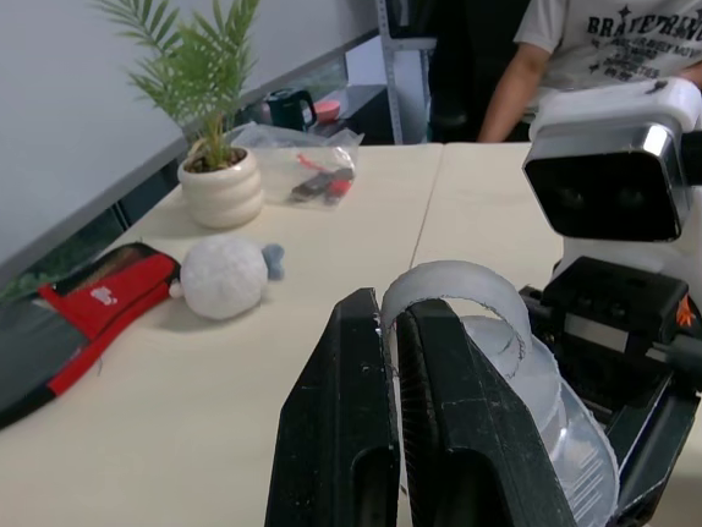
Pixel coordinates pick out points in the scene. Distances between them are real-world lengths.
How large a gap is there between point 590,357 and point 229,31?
1.652ft

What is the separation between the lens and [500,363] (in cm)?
9.6

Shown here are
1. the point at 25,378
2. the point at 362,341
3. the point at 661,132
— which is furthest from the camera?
the point at 25,378

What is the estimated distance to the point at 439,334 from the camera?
3.06 inches

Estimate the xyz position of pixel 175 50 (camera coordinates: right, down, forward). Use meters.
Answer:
(-0.174, -0.212, 0.472)

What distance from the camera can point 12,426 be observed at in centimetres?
36.4

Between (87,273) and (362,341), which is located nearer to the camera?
(362,341)

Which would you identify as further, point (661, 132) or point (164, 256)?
point (164, 256)

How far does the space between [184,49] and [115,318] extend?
0.270 meters

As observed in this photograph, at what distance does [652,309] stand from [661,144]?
0.049m

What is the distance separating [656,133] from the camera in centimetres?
12.7

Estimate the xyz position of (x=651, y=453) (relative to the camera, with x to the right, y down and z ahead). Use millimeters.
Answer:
(74, 47, 119)

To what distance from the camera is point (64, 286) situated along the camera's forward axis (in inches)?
18.92

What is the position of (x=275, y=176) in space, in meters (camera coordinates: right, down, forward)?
(-0.099, -0.114, 0.634)

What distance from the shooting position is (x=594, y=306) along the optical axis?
14.7 cm

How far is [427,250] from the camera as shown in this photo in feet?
1.642

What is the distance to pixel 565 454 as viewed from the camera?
0.325 ft

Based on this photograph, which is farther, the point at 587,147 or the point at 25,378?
the point at 25,378

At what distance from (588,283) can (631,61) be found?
3.568ft

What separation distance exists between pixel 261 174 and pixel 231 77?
0.465 ft

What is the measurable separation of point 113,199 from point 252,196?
0.365 m

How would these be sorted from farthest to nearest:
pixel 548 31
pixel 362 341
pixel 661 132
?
pixel 548 31 > pixel 661 132 > pixel 362 341

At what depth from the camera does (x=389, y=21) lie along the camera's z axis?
1600 millimetres
